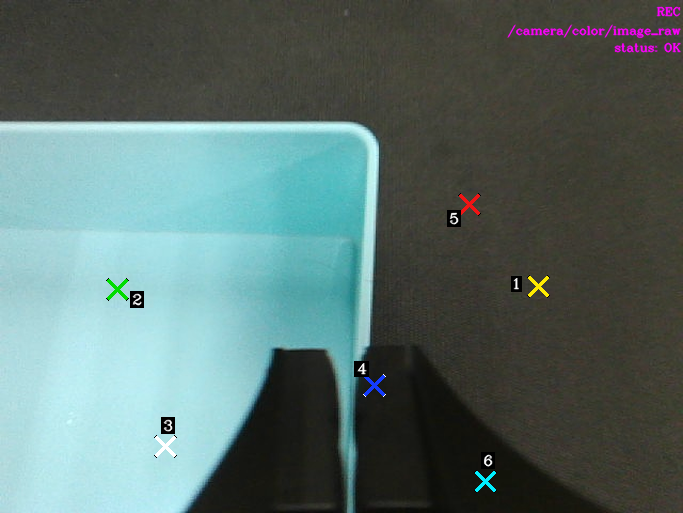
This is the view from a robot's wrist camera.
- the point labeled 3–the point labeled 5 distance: 20.4 cm.
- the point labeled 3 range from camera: 25.4 cm.
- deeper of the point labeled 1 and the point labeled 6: The point labeled 1.
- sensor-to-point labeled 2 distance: 28.1 cm.
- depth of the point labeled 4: 9.7 cm.
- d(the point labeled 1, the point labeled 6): 22.8 cm.
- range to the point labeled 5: 30.4 cm.
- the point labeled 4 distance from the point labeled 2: 22.2 cm.
